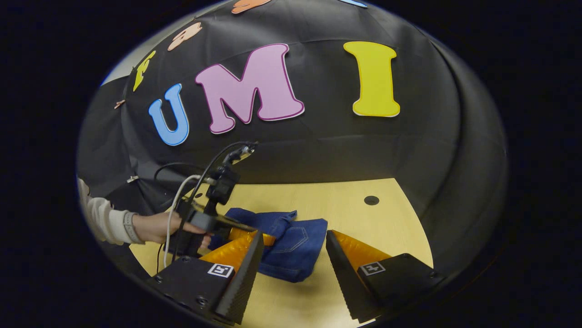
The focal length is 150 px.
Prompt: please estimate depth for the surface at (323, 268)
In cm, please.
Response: 24.9

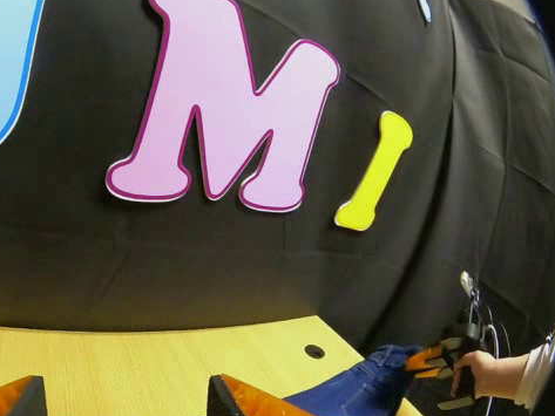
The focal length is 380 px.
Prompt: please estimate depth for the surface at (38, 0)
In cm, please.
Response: 26.1

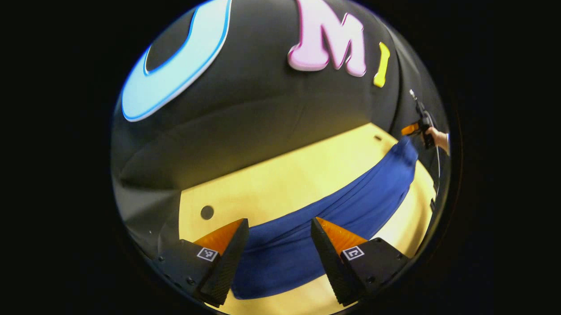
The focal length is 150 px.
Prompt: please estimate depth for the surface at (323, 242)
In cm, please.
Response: 8.9

